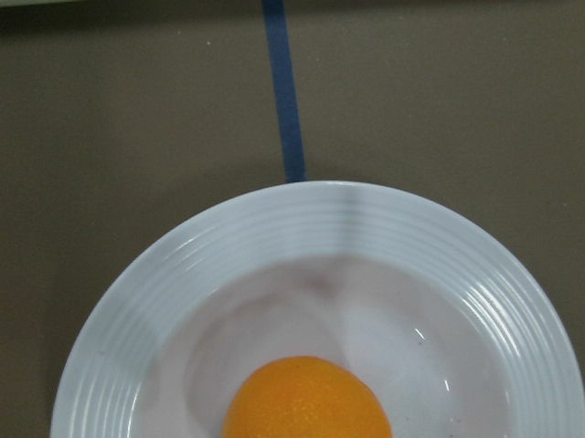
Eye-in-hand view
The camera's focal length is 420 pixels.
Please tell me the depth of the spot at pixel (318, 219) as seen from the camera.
172 millimetres
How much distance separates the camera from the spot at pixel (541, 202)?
209 millimetres
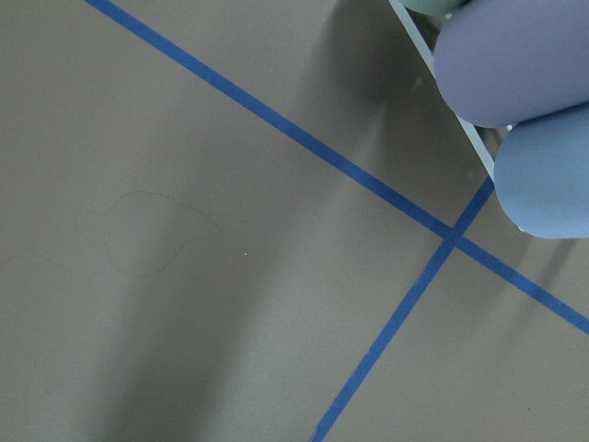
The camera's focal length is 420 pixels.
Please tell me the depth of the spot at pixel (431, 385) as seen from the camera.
325 millimetres
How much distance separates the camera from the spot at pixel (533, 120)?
239 millimetres
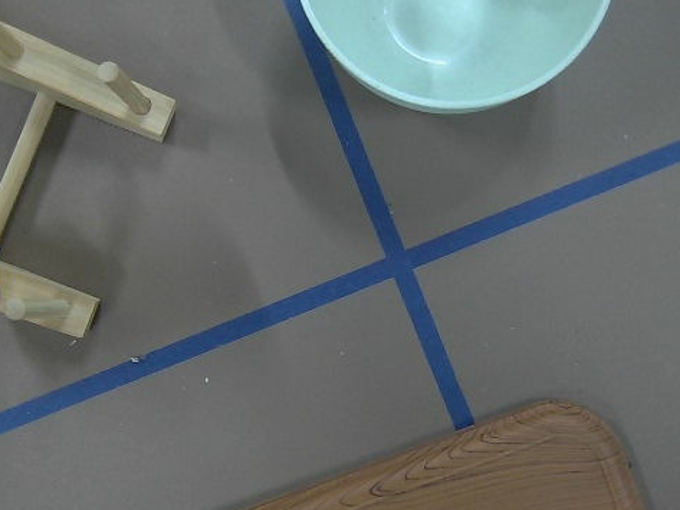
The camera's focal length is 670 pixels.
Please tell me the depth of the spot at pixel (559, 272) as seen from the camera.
321 millimetres
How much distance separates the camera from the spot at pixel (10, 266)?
316 millimetres
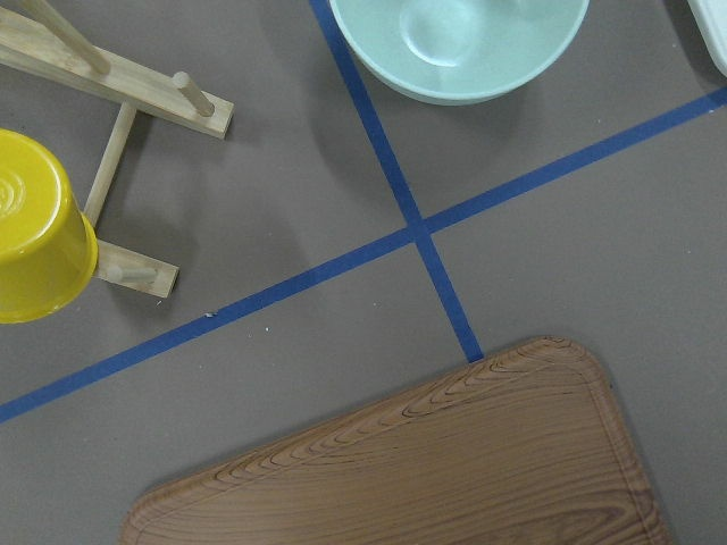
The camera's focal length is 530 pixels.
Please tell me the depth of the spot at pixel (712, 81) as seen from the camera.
315 millimetres
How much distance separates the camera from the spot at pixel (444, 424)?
300 millimetres
